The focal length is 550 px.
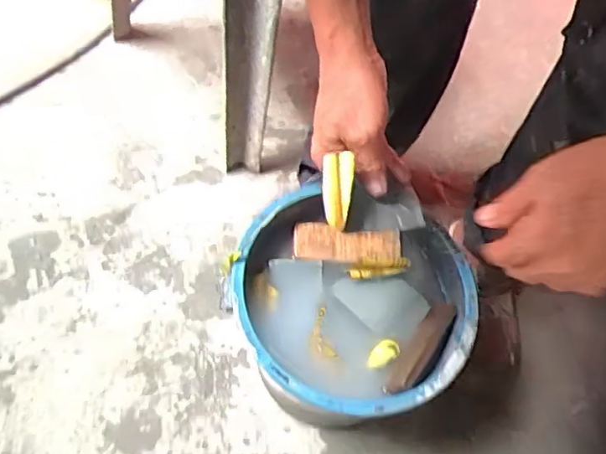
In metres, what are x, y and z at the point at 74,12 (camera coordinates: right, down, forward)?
(-0.494, -0.462, 1.172)

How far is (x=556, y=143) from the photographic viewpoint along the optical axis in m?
0.618

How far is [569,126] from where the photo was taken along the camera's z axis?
0.586 m

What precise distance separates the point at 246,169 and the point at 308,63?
0.991 feet

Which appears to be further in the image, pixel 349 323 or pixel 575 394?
pixel 575 394

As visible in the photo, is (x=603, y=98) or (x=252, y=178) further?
(x=252, y=178)

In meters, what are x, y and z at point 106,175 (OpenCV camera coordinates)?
(-0.355, -0.093, 0.982)

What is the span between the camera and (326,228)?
0.692 m

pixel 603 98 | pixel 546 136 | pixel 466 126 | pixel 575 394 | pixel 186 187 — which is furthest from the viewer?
pixel 466 126

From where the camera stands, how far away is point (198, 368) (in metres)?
0.801

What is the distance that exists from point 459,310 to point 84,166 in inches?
28.59

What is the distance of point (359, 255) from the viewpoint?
0.672m

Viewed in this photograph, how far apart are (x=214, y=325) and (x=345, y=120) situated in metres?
0.488

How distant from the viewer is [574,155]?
36.7cm

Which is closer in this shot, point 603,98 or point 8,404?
point 603,98

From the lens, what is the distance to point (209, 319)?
0.839m

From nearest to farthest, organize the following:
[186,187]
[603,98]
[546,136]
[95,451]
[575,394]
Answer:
1. [603,98]
2. [546,136]
3. [95,451]
4. [575,394]
5. [186,187]

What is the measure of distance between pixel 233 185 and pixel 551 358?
577mm

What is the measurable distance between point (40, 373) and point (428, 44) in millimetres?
720

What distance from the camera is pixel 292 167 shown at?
1018mm

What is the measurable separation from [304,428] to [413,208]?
1.309 ft

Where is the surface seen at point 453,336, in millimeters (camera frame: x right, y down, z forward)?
(162, 117, 601)

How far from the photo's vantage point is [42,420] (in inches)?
29.39
